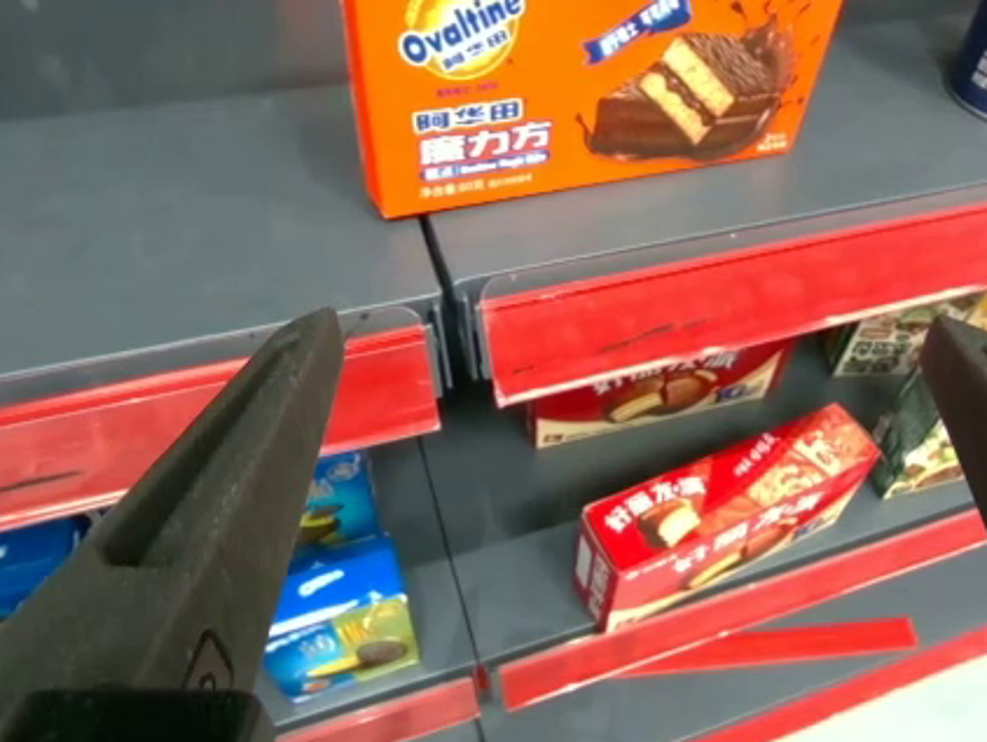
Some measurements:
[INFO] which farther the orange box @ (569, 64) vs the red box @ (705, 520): The red box
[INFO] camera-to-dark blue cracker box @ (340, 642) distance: 49.2 centimeters
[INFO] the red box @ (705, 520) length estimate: 24.5 centimeters
